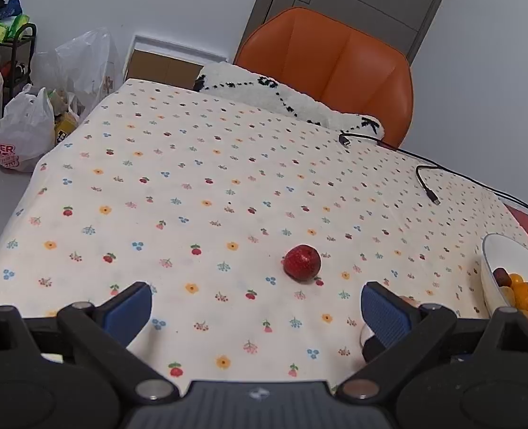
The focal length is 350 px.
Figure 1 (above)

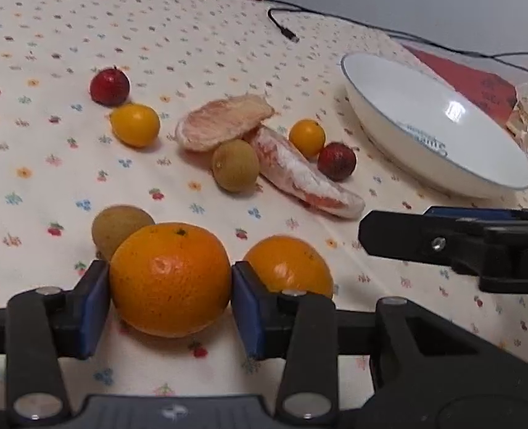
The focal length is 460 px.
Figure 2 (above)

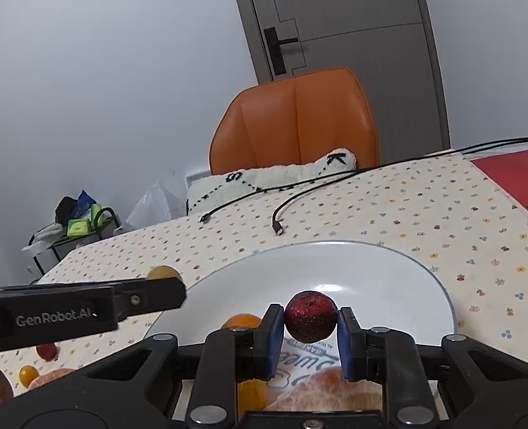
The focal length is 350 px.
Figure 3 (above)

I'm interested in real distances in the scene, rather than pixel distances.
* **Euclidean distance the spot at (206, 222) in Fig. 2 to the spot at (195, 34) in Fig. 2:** 27.1 cm.
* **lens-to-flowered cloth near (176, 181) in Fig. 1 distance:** 28.6 cm.
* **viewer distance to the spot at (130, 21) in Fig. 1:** 138.8 cm.
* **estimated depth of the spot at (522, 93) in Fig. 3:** 87.1 cm.
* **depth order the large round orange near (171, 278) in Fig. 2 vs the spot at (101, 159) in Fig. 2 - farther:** The spot at (101, 159) in Fig. 2.
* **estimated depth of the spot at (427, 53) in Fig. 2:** 81.9 cm.
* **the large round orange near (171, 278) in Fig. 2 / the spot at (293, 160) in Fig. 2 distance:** 13.9 cm.
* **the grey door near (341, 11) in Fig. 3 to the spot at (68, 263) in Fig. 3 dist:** 155.4 cm.
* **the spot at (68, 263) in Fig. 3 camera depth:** 57.0 cm.
